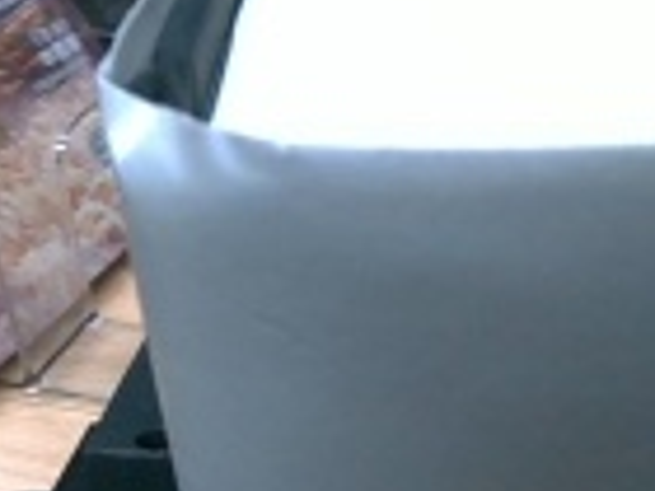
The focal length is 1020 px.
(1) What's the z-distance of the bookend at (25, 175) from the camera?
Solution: Roughly 40 centimeters
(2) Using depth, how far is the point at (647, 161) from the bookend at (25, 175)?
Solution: Roughly 39 centimeters
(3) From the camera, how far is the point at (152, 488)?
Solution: Roughly 7 centimeters
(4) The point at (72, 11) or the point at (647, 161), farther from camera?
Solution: The point at (72, 11)
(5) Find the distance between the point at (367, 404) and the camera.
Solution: Roughly 5 centimeters
